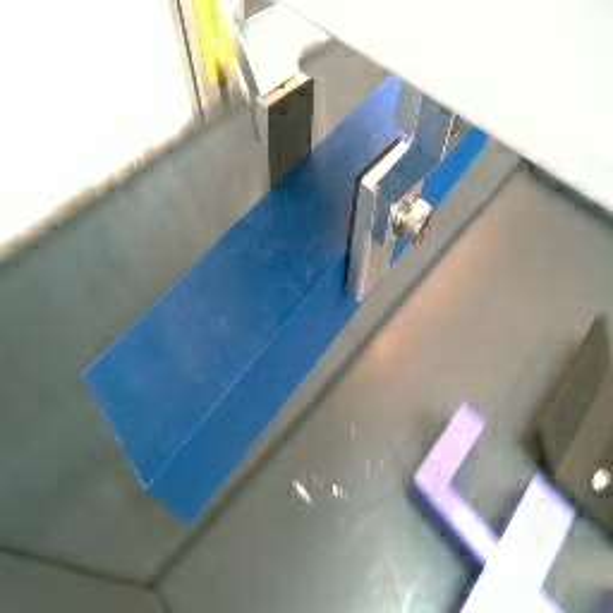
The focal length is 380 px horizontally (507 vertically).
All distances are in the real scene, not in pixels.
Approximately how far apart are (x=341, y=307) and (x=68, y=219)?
21.4 cm

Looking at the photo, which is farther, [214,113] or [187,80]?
[187,80]

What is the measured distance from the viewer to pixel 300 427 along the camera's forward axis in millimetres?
340

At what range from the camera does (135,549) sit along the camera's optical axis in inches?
10.90

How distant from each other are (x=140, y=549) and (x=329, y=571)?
0.143m

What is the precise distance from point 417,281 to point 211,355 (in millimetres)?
326

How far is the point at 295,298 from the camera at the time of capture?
5.40 inches

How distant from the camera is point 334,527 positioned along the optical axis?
0.300 meters

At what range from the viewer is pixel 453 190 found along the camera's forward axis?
0.439 meters

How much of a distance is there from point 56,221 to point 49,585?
0.595 ft

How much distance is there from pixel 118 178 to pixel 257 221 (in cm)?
18.0

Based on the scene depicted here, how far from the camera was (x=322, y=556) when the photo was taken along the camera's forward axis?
0.955 feet

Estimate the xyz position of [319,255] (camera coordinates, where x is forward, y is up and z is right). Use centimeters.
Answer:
(14.5, 1.6, 0.8)

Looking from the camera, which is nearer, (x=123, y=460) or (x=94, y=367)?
(x=94, y=367)

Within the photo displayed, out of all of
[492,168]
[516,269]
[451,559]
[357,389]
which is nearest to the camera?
[451,559]

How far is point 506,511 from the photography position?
0.985ft

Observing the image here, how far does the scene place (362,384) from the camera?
1.172 feet

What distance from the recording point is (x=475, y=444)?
32.6 centimetres

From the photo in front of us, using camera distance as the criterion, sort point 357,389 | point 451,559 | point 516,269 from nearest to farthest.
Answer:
point 451,559, point 357,389, point 516,269

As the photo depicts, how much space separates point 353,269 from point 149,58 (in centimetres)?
30.1

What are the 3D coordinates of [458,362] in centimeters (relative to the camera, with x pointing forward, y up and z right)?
(36.3, -3.9, 15.5)

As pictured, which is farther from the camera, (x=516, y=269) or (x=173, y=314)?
(x=516, y=269)

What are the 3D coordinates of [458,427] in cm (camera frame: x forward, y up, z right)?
(30.2, -7.2, 12.9)
